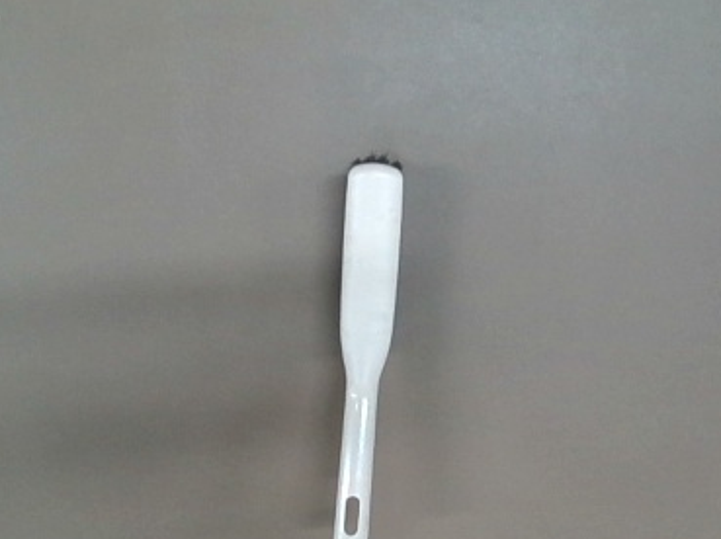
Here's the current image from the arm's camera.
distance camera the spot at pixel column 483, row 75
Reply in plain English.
As far as I can tell, the spot at pixel column 483, row 75 is 55.3 centimetres from the camera.
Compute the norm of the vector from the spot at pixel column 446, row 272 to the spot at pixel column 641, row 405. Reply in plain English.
The segment joining the spot at pixel column 446, row 272 and the spot at pixel column 641, row 405 has a length of 19.2 centimetres.
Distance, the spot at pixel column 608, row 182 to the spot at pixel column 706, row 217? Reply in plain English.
Measured in 3D, the distance from the spot at pixel column 608, row 182 to the spot at pixel column 706, row 217 is 8.0 centimetres.
